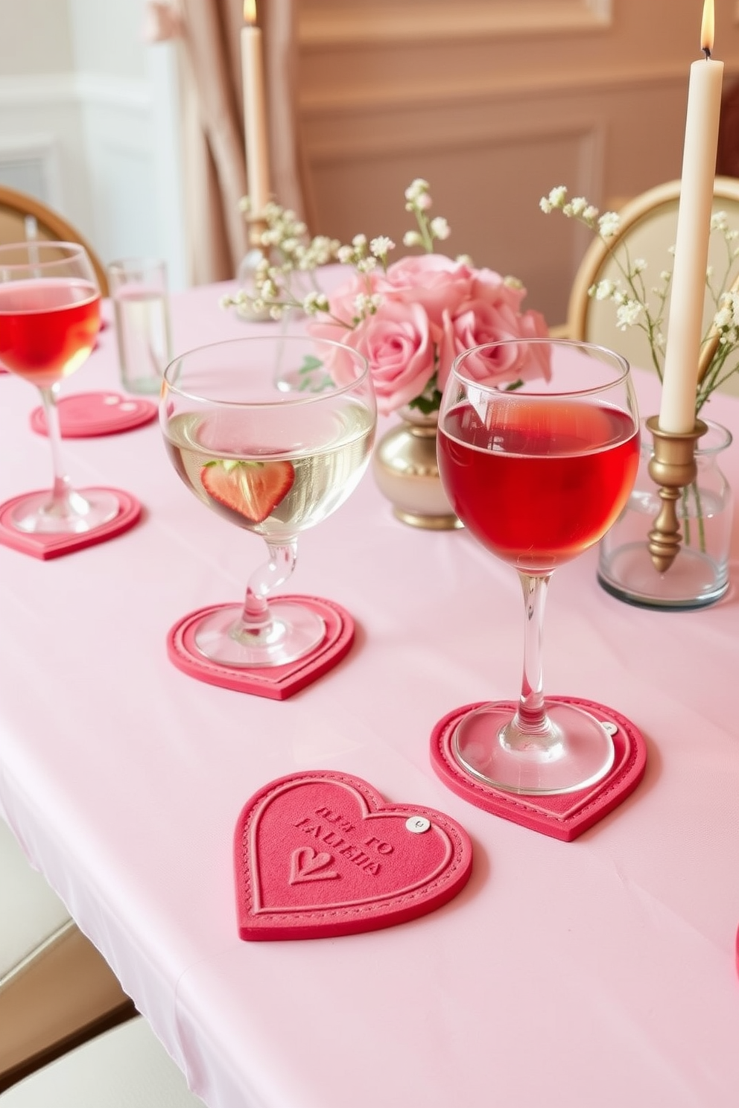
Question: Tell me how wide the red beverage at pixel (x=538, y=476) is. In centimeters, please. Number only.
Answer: 8.3

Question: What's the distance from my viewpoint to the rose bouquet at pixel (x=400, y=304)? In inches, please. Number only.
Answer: 37.5

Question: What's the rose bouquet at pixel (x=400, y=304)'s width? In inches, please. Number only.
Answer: 6.6

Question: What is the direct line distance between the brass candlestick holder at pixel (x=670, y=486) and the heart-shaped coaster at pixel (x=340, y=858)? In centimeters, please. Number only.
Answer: 31.1

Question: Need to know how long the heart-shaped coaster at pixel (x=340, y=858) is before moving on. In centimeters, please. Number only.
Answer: 9.8

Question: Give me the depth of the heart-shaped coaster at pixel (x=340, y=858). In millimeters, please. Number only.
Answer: 722

